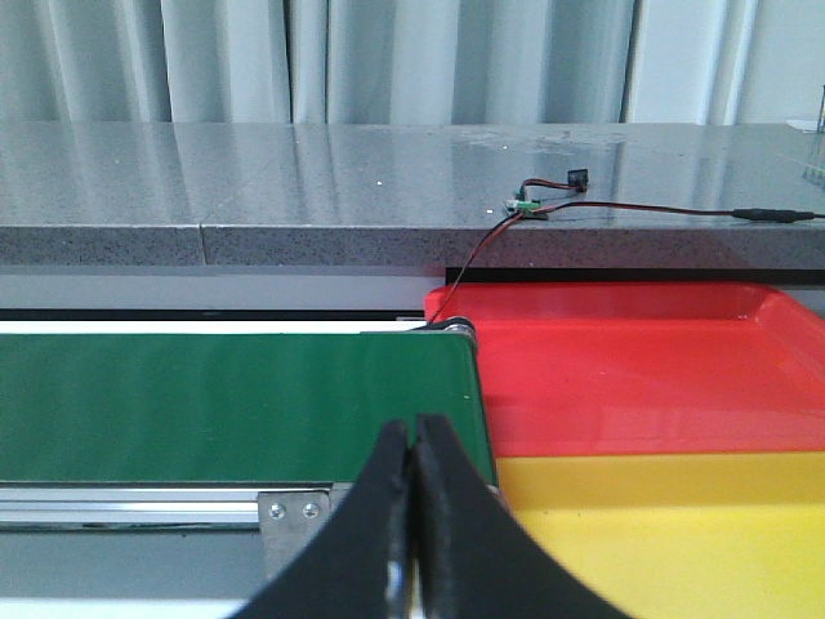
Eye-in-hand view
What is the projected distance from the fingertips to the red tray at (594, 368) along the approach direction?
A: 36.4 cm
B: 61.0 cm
A
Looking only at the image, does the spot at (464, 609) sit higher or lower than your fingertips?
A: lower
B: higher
A
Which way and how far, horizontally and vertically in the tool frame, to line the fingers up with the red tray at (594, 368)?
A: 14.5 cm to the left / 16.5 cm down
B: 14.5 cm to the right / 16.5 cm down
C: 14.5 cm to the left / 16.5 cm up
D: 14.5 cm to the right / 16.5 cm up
B
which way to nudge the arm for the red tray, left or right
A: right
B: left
A
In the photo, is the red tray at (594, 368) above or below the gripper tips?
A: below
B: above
B
